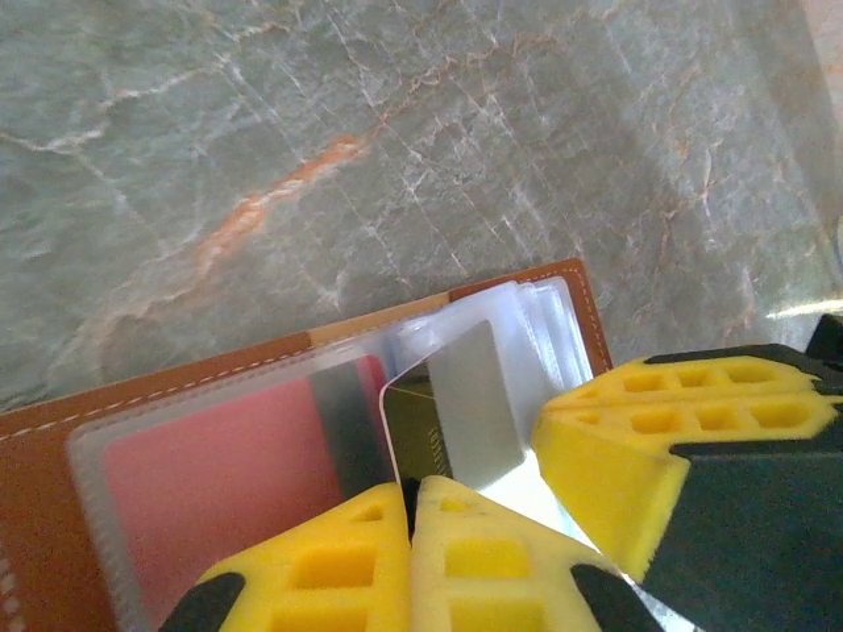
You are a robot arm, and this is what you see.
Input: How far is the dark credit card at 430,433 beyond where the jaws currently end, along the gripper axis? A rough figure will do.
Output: 2 centimeters.
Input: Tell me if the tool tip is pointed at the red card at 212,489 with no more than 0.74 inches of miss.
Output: No.
